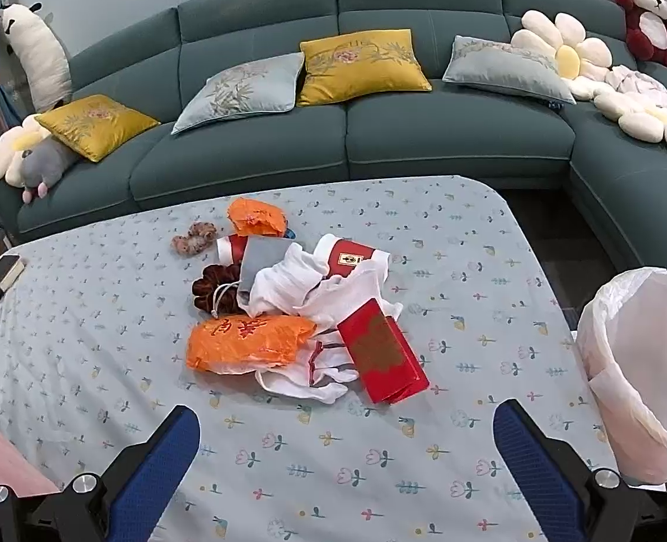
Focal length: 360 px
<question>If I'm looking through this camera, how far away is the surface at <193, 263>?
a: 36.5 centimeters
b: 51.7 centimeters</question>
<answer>b</answer>
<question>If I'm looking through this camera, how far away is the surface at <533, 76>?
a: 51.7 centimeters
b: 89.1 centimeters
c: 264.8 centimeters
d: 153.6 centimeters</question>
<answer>b</answer>
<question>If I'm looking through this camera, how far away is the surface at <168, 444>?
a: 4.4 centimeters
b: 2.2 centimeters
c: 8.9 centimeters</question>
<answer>c</answer>
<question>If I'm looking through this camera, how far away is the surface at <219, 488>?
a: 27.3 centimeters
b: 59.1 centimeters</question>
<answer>a</answer>
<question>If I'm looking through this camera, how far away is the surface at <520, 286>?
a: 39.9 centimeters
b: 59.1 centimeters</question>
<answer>a</answer>
